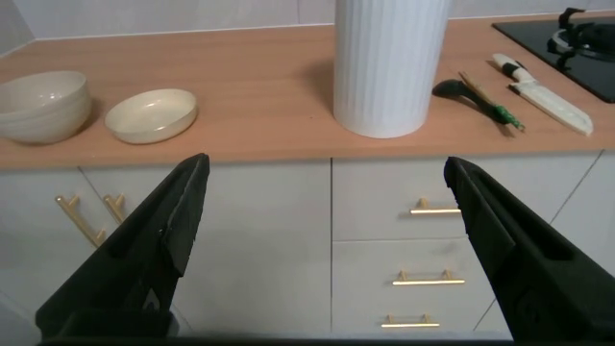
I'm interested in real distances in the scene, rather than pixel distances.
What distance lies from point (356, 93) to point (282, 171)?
129 mm

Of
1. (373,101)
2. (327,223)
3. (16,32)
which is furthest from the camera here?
(16,32)

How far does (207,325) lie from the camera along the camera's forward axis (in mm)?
725

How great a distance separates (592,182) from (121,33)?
0.941 meters

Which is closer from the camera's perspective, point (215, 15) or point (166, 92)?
point (166, 92)

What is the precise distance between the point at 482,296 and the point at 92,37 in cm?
103.7

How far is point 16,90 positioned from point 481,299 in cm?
83.3

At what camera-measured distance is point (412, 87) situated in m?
0.325

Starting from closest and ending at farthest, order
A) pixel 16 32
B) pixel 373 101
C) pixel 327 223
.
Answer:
pixel 373 101
pixel 327 223
pixel 16 32

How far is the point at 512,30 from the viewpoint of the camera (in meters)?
0.605

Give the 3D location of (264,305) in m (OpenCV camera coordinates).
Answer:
(-0.088, 0.270, 0.646)

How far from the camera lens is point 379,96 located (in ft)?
1.079

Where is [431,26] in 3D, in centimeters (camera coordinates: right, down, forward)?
(11.6, -13.8, 29.2)

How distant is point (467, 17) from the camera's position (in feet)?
2.234

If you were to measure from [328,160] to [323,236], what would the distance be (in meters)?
0.154

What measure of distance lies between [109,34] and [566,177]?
937mm

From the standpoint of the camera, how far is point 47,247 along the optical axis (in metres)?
0.516

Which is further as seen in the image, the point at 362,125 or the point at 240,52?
the point at 240,52

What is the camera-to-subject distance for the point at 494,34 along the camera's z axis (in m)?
0.605

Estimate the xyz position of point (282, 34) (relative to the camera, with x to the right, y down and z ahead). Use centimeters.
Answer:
(-5.2, -29.6, 66.3)

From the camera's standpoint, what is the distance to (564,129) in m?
0.365

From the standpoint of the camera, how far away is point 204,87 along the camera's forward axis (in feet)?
1.594

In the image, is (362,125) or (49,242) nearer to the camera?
(362,125)
